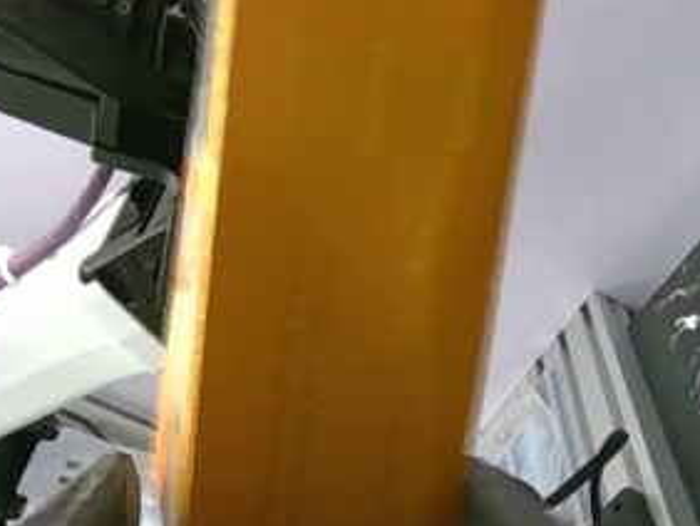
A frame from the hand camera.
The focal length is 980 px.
Check which of the spot at pixel [351, 353] and the spot at pixel [21, 222] is farther from the camera.

The spot at pixel [21, 222].

Please report the distance between the lens and the spot at pixel [127, 289]. (Unit: cm) A rough figure will do.

Approximately 34 cm.

I'm checking: the spot at pixel [683, 313] further than 80 cm from the camera? Yes or no?

No.

Is the spot at pixel [107, 289] more in the foreground than the spot at pixel [611, 450]? Yes or no?

Yes.

For this image, determine the depth of the spot at pixel [517, 281]. (Unit: cm) A rough figure will do.

Approximately 75 cm.

